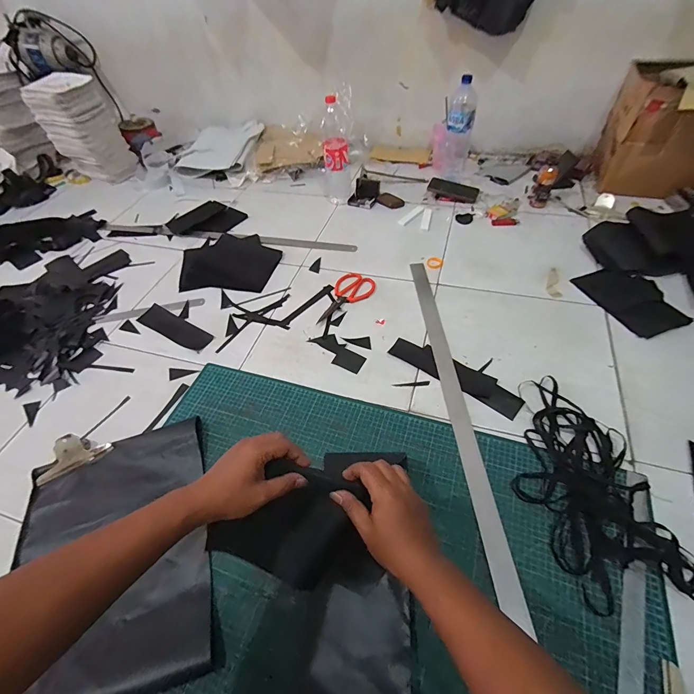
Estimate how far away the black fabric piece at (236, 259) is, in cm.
109.8
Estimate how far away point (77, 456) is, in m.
0.684
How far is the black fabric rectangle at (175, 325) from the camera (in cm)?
93.7
